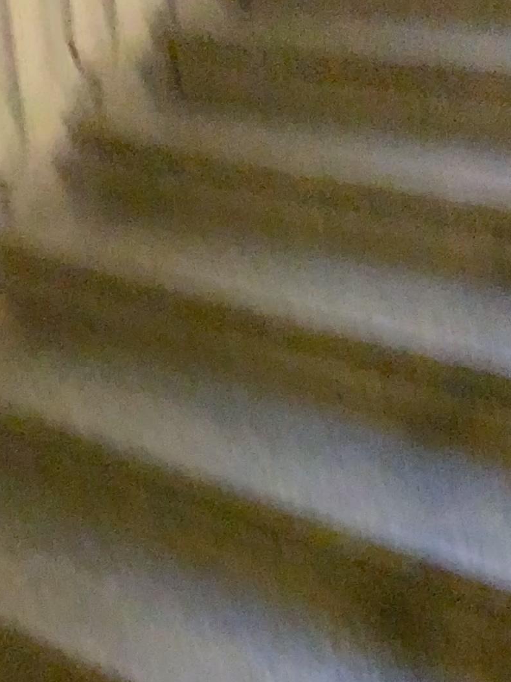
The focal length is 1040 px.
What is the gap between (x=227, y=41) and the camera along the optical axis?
8.66ft

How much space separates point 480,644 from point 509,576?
0.14 metres

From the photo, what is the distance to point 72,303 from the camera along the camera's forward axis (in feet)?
7.17

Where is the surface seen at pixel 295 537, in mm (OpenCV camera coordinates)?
(64, 314, 1645)

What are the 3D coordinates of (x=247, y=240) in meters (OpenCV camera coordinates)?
(-0.02, -0.20, 2.09)

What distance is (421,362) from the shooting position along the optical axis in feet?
5.70

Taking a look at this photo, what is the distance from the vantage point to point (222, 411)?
1.79 m

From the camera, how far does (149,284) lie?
2038 mm

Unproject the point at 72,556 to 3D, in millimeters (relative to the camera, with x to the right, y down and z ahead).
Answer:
(-303, 355, 1691)

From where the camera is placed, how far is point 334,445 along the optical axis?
1.68 m

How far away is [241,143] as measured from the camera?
7.32ft

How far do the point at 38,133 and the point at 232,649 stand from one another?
1.55 meters

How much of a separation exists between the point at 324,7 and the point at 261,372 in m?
1.10

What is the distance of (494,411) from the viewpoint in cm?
171

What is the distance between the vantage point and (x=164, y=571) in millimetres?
1654
